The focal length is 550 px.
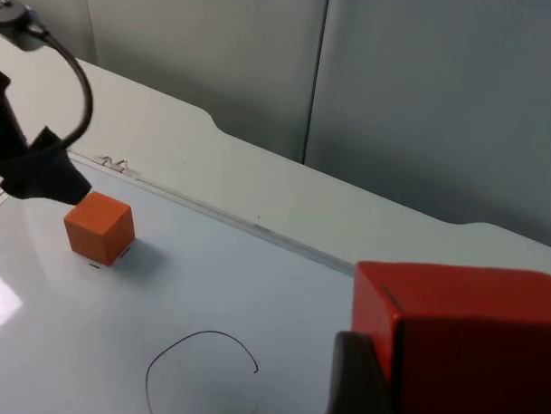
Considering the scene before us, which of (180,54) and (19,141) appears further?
(180,54)

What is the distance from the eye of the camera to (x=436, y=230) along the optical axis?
2.283 ft

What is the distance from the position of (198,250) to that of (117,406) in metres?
0.193

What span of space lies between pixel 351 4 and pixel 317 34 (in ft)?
0.204

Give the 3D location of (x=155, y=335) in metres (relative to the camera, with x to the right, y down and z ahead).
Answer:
(-0.119, 0.128, 0.545)

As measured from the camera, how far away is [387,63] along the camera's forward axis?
67.4cm

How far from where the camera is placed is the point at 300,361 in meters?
0.539

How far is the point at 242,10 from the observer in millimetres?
735

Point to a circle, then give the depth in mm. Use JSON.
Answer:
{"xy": [203, 375], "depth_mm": 519}

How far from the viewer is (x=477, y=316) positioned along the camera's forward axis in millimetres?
94

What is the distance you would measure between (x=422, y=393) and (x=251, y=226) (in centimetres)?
56.9

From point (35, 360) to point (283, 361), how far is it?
0.766 feet

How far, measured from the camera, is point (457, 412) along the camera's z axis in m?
0.097

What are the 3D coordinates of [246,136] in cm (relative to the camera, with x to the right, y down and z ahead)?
(-4.6, -11.2, 87.5)

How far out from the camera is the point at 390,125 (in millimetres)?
726

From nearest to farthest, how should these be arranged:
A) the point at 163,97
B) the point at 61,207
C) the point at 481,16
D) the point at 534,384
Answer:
1. the point at 534,384
2. the point at 481,16
3. the point at 61,207
4. the point at 163,97

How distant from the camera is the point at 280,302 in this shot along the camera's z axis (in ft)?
1.925

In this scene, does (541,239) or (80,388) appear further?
(541,239)
